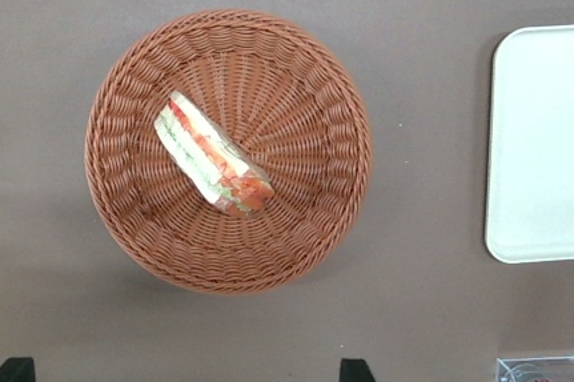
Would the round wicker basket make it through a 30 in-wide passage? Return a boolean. true
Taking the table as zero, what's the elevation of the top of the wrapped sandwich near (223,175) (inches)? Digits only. 5.1
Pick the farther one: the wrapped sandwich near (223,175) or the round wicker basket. round wicker basket
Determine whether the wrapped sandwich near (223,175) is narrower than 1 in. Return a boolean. false
